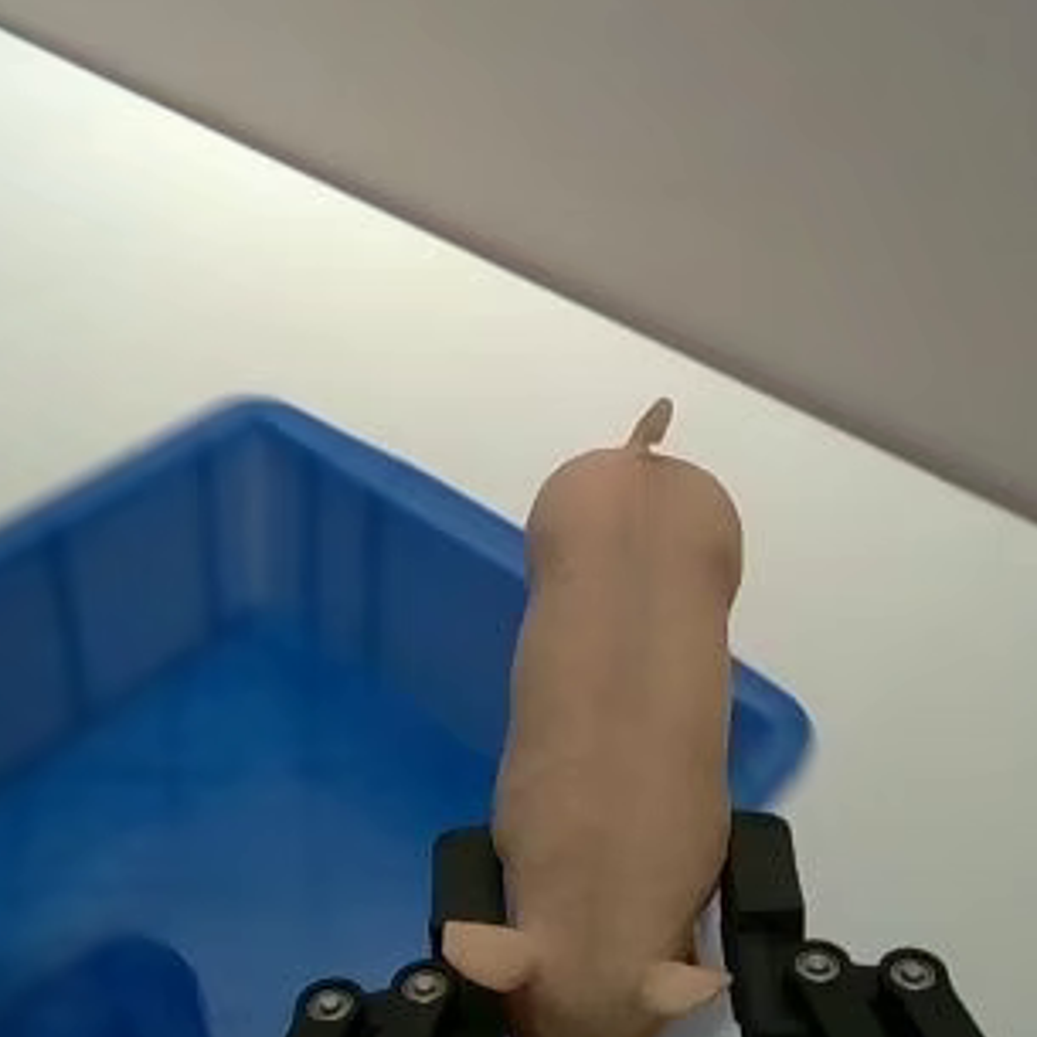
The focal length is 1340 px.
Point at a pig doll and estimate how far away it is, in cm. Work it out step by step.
Pixel: (623, 702)
Edge pixels: (501, 768), (725, 780)
Span in pixels = √((725 − 501)² + (780 − 768)²) = 224 px
Real span ≈ 2.8 cm
Distance from the camera = focal length × real span ÷ span in pixels = 1340 × 2.8 ÷ 224 = 16.7 cm
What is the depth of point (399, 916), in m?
0.322
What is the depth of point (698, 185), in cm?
50.7
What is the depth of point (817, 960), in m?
0.151
